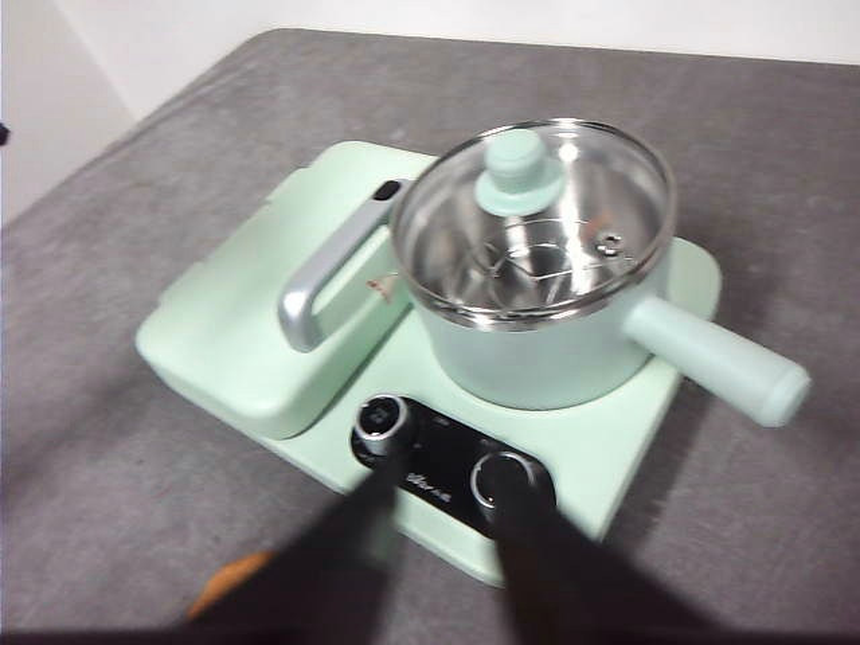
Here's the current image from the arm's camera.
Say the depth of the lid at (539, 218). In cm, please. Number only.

32.0

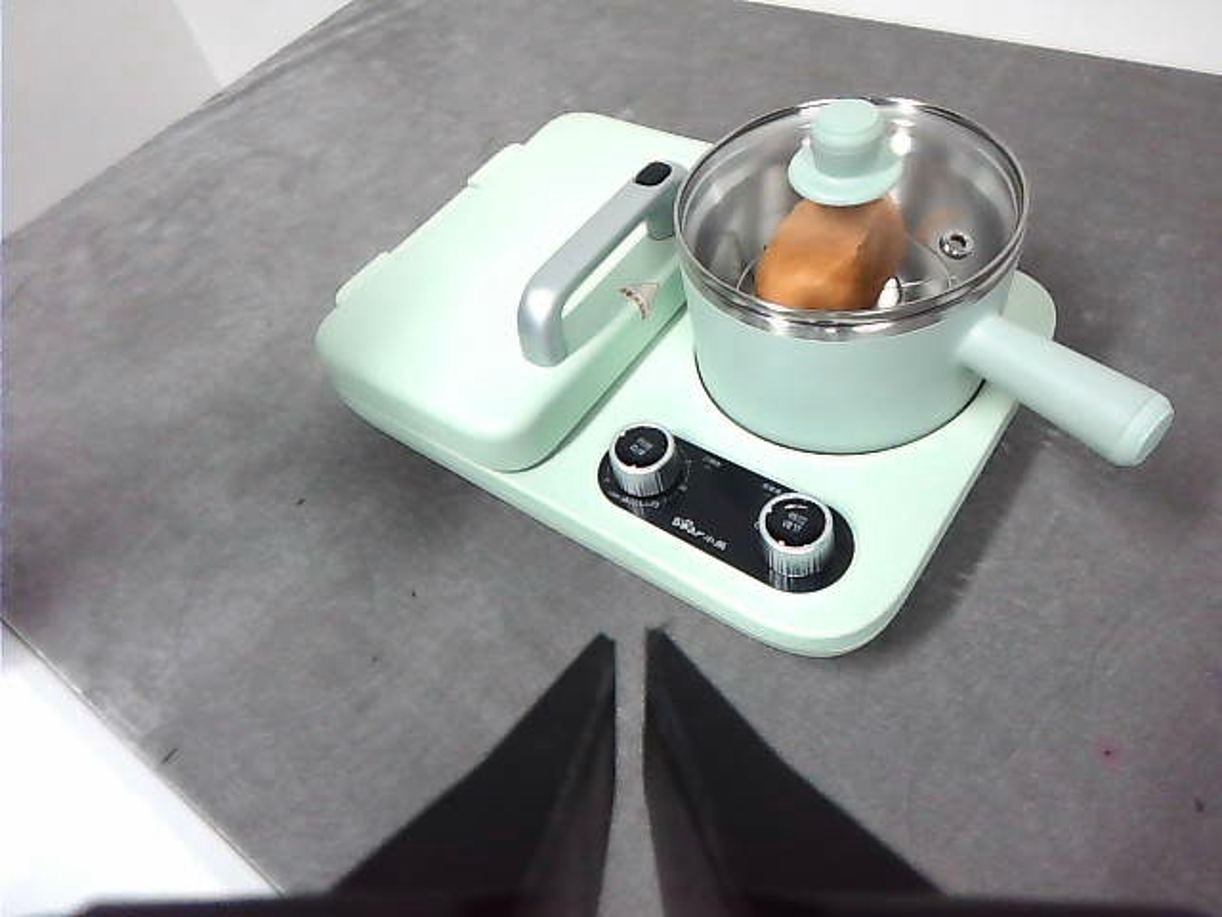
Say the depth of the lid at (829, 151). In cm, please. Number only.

36.2

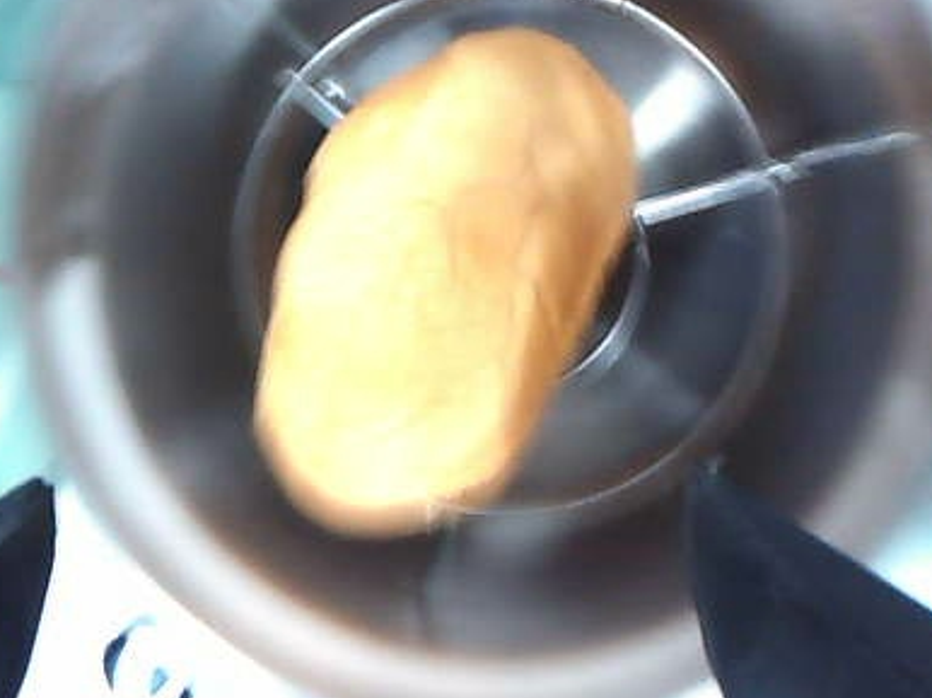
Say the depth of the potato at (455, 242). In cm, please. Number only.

16.8

